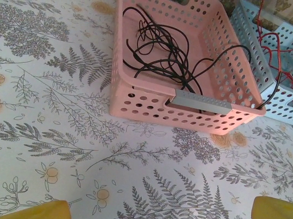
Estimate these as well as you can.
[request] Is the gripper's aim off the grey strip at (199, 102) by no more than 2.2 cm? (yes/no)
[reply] no
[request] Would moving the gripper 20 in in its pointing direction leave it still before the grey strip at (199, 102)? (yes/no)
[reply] no
